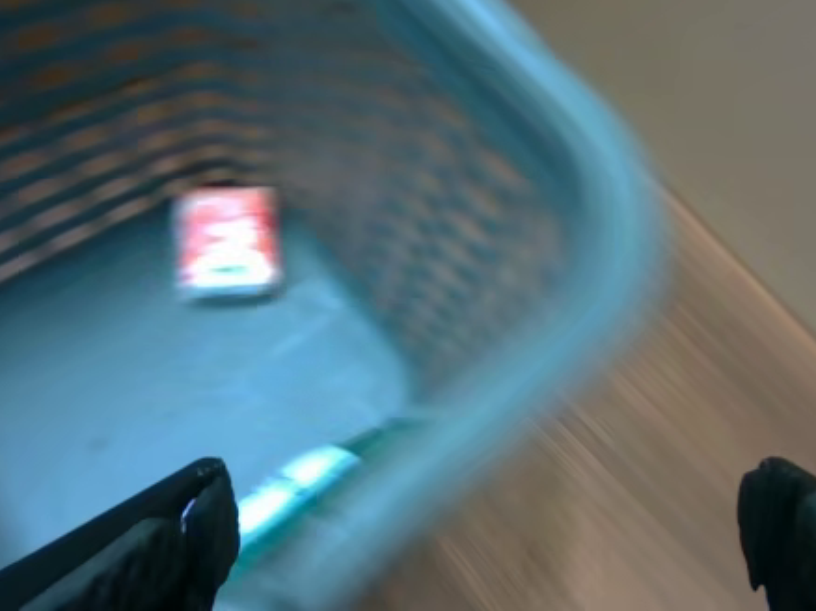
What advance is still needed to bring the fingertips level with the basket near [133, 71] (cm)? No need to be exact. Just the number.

27

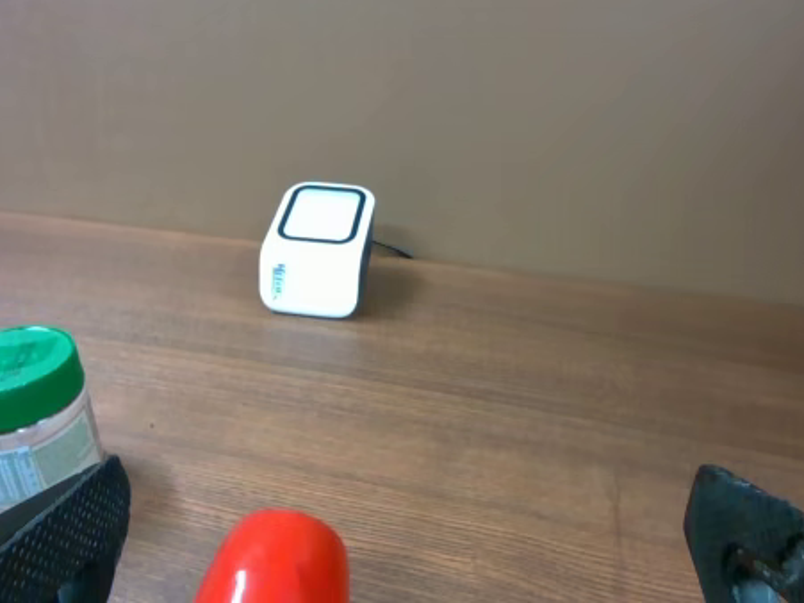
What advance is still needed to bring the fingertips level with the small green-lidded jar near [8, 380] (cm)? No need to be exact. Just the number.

15

